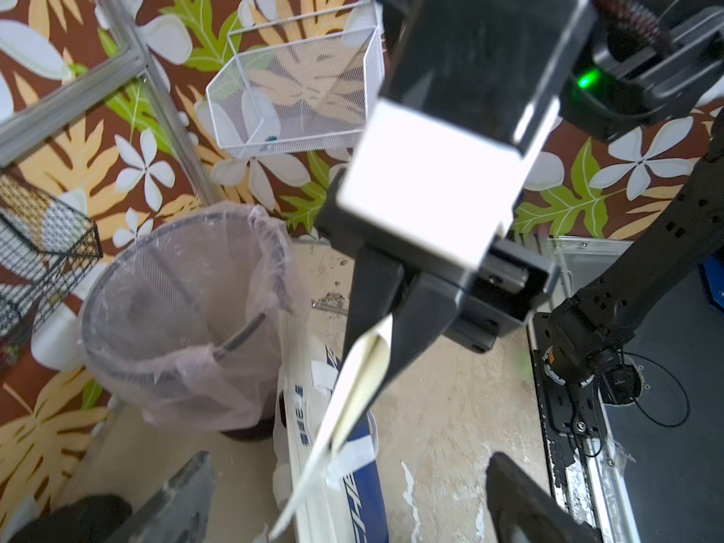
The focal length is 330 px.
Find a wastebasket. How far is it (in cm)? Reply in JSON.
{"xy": [178, 316], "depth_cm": 50.5}
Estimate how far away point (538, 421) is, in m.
0.494
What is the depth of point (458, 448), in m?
0.483
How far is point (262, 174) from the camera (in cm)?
75.9
